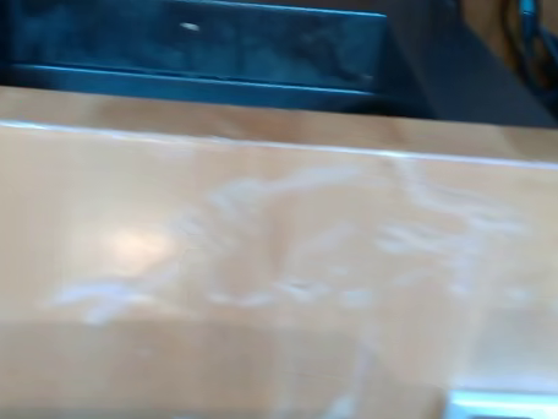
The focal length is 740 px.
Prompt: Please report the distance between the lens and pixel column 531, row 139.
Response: From where the picture was taken, pixel column 531, row 139 is about 12.9 in away.

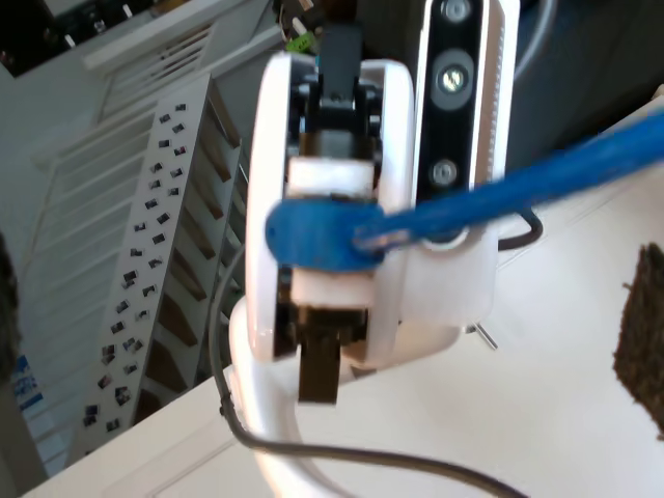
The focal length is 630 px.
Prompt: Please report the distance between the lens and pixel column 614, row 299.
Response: From where the picture was taken, pixel column 614, row 299 is about 66.5 in away.

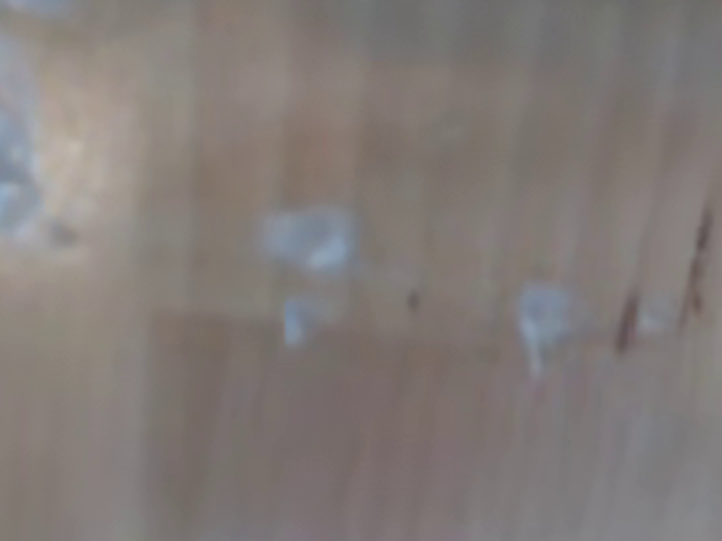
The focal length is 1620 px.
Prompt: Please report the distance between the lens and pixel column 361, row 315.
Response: From where the picture was taken, pixel column 361, row 315 is about 5.4 in away.

